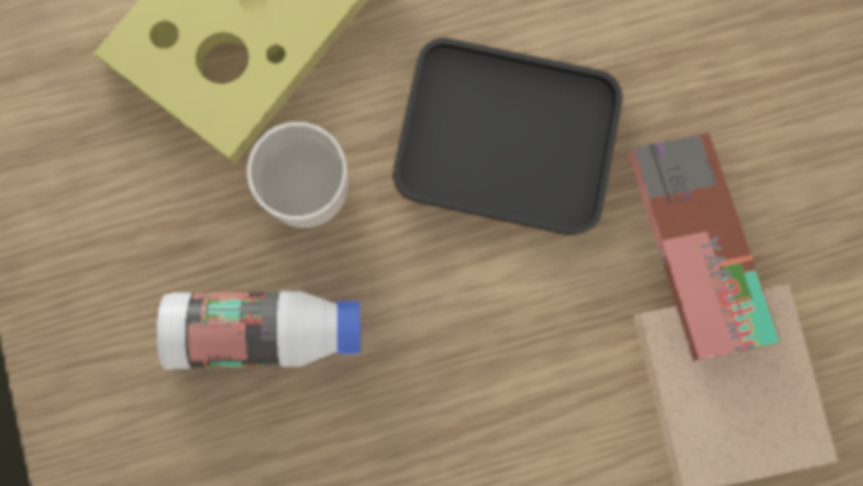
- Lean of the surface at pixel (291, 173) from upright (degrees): 90
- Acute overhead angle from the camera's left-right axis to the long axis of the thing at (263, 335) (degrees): 2
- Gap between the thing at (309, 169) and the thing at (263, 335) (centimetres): 3.9
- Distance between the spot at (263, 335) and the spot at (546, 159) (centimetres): 20.4
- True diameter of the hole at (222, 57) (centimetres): 3.3
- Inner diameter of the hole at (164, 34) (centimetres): 1.8
